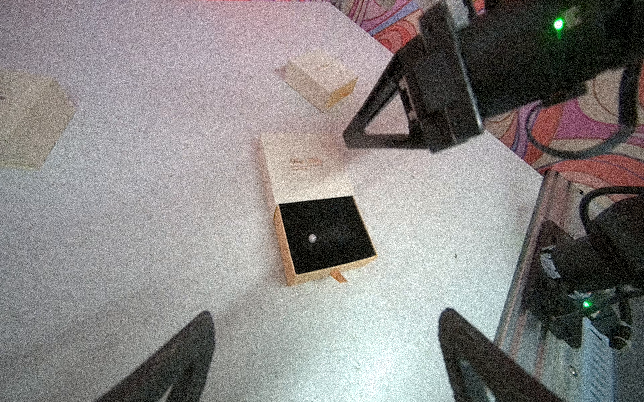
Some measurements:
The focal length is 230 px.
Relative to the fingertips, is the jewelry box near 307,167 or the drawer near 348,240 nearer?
drawer
